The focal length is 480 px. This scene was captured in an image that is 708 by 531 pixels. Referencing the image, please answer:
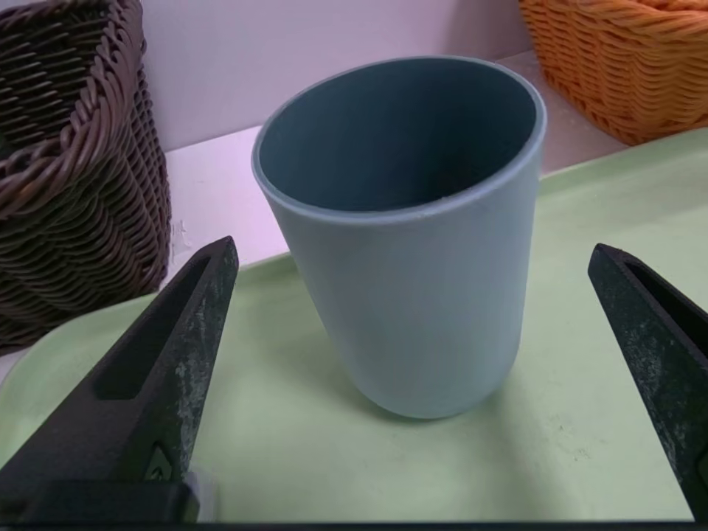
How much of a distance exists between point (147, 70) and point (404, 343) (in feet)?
0.940

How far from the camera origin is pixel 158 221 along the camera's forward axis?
25.0 cm

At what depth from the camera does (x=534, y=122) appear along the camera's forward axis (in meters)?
0.104

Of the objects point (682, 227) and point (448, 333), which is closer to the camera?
point (448, 333)

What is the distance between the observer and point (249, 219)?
11.08 inches

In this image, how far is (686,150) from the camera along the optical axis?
0.238m

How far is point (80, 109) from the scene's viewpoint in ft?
0.571

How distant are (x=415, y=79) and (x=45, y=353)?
0.202 m

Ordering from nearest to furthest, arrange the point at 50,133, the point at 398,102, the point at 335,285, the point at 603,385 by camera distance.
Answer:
the point at 335,285
the point at 398,102
the point at 603,385
the point at 50,133

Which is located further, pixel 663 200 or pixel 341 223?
pixel 663 200

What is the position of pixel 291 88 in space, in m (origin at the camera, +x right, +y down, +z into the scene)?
(-0.045, -0.129, 0.349)

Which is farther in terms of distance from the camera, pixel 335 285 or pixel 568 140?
pixel 568 140

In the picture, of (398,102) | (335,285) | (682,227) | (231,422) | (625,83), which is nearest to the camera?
(335,285)

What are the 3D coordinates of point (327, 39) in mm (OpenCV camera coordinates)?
(-18, -156, 330)

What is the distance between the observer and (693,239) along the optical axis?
0.668ft

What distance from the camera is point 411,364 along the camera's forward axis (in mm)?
135

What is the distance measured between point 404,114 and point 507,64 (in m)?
0.258

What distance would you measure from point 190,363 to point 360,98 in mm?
92

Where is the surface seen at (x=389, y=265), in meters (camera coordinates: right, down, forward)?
(0.008, 0.000, 0.101)

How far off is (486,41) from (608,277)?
11.88 inches

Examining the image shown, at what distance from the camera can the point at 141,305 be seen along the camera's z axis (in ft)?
0.749

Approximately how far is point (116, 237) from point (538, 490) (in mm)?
189

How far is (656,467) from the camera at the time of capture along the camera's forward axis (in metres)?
0.145
